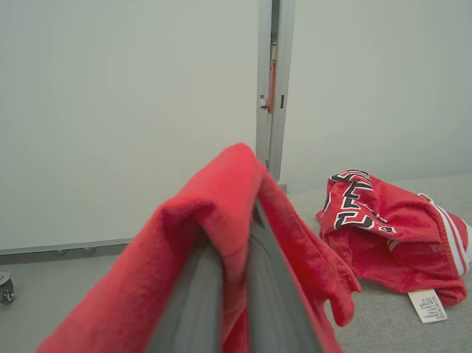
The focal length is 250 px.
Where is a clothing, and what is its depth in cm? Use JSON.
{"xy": [408, 245], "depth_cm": 26.3}
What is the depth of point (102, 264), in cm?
82.6
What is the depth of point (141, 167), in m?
0.70
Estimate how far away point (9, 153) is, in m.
0.64
